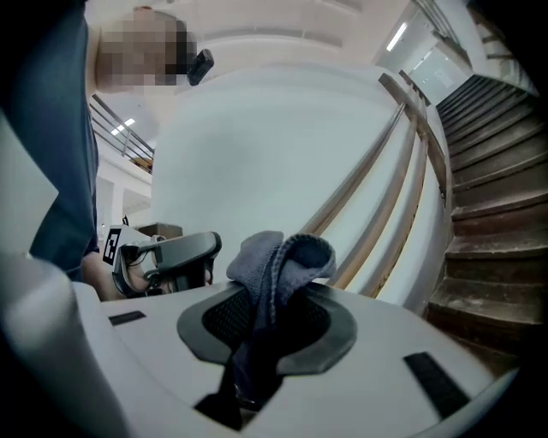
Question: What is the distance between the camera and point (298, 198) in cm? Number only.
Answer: 47.3

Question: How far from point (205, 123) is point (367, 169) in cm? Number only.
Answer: 72.6

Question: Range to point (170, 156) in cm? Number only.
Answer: 44.4

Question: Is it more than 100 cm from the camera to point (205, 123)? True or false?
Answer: False.

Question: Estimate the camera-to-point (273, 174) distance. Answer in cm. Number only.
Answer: 47.6

